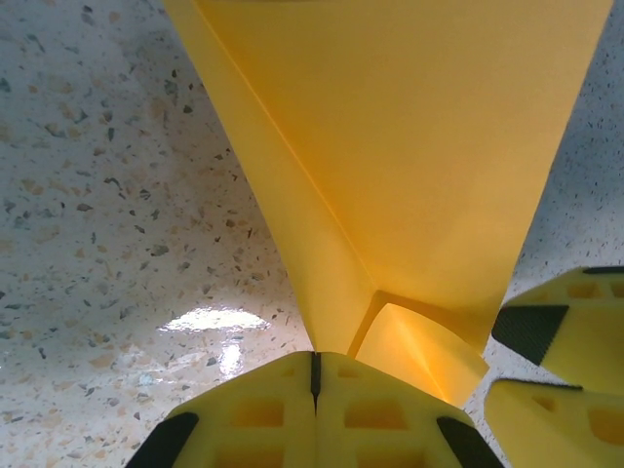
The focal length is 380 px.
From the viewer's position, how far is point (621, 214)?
0.244 m

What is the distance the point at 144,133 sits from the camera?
0.305ft

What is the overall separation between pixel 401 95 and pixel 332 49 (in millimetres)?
19

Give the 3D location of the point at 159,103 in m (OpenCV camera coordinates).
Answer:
(-0.038, -0.032, 0.093)

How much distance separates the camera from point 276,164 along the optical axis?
0.335ft

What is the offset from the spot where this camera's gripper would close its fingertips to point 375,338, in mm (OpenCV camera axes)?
(21, 2, 36)

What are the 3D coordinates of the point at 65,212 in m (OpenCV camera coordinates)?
(-0.058, -0.005, 0.088)

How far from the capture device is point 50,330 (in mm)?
92

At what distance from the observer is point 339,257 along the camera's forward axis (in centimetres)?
11.6

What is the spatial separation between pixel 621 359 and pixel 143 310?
150 millimetres

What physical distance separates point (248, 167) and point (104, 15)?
4.7cm

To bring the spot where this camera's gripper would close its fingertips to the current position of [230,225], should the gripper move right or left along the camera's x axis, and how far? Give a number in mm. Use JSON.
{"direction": "left", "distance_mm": 25}

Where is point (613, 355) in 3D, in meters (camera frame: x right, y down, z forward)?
(0.100, 0.040, 0.124)

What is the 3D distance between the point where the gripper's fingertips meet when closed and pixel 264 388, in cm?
2.5

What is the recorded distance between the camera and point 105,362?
0.101 meters

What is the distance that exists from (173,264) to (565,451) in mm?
108

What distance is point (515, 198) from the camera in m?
0.096

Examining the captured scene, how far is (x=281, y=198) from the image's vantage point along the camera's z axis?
0.103m

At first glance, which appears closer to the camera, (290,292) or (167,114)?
(167,114)

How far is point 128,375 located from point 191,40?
0.298 feet

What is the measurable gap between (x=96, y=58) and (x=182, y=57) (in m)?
0.019

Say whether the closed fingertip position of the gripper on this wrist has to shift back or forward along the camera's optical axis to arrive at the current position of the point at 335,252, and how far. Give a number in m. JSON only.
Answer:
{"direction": "forward", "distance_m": 0.022}

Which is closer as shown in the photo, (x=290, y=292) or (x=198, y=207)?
(x=198, y=207)

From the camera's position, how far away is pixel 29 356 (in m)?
0.092

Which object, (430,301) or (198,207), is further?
(430,301)

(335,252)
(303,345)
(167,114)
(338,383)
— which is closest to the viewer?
(338,383)

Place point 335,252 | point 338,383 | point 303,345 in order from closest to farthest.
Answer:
1. point 338,383
2. point 335,252
3. point 303,345
